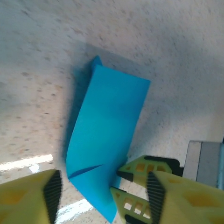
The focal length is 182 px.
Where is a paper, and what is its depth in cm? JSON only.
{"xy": [109, 121], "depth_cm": 18.3}
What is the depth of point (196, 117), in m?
0.379
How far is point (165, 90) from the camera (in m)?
0.258
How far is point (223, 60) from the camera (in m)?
0.414
